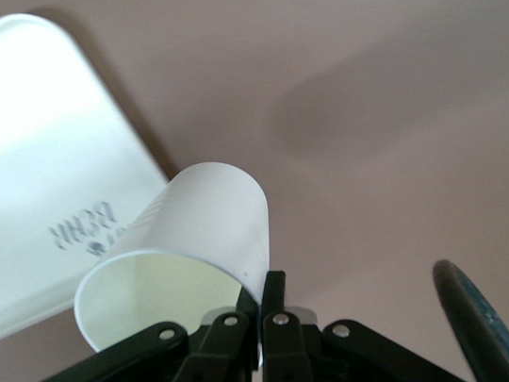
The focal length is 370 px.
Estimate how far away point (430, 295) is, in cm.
35.8
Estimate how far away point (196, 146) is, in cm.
29.5
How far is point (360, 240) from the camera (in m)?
0.332
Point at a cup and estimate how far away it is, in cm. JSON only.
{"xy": [180, 264], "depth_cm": 18.9}
